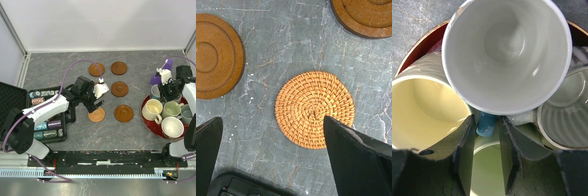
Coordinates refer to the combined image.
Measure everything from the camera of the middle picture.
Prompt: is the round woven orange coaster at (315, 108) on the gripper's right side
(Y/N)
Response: Y

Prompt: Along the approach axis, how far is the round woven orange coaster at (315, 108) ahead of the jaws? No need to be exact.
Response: 5 centimeters

